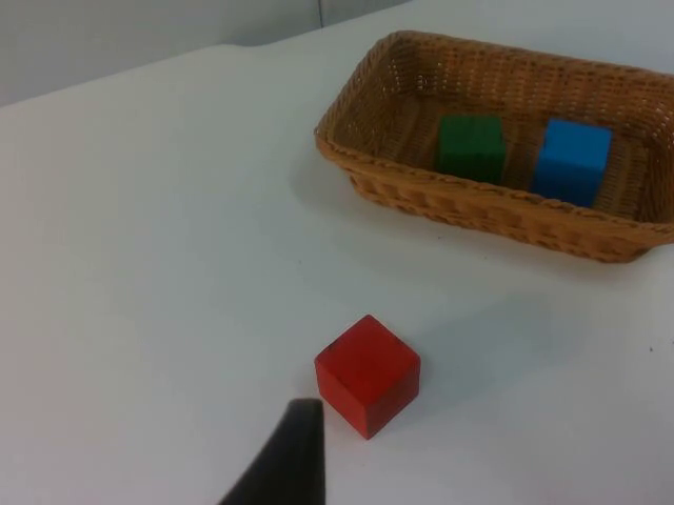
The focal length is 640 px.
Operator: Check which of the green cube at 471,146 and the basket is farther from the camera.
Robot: The basket
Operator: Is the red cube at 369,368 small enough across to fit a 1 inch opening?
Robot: No
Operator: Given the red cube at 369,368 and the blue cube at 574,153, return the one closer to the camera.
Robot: The red cube
